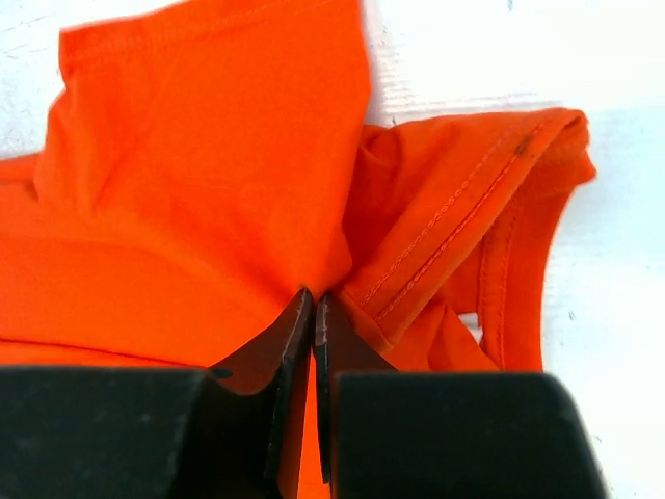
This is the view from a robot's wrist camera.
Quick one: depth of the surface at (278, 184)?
Looks like 18.3 cm.
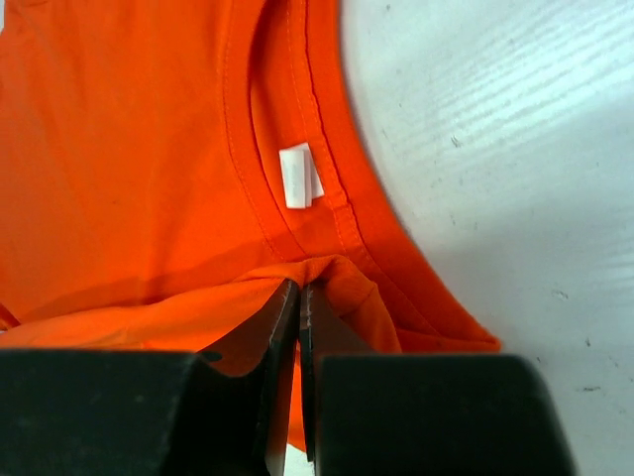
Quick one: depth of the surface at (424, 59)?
Looks like 14.3 cm.
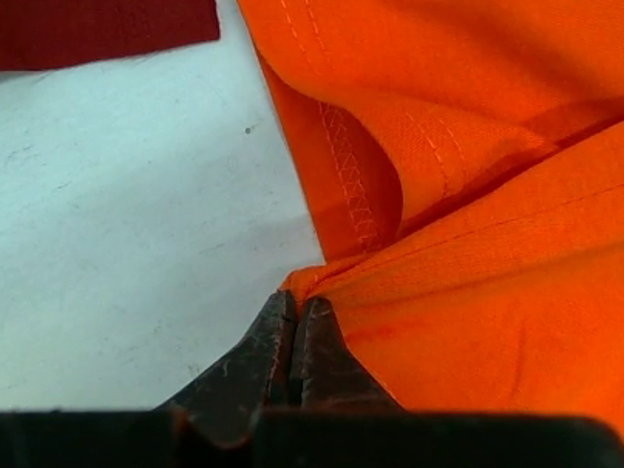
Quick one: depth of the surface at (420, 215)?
Looks like 15.8 cm.
